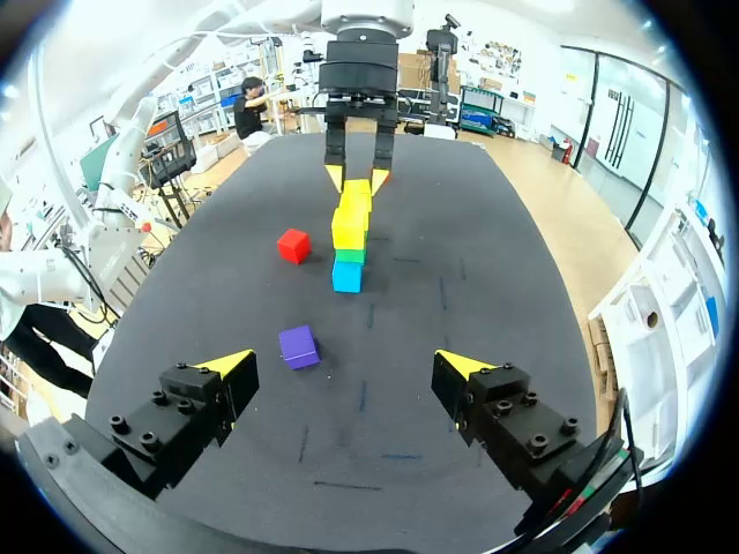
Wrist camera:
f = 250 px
Of the spot at pixel 462,406 and the spot at pixel 395,227, the more remote from the camera is the spot at pixel 395,227.
Between the spot at pixel 211,270 and the spot at pixel 395,227, the distance is 28.1cm.
Comparing the spot at pixel 467,374 and the spot at pixel 211,270, the more distant object is the spot at pixel 211,270.
From the viewpoint of this photo, the spot at pixel 525,167 is 226.3cm away.
The vector from the spot at pixel 203,119 to the spot at pixel 462,406 has a length of 546.2cm.
Taking depth into account, the spot at pixel 166,127 and the spot at pixel 467,374 are 293.2cm apart.
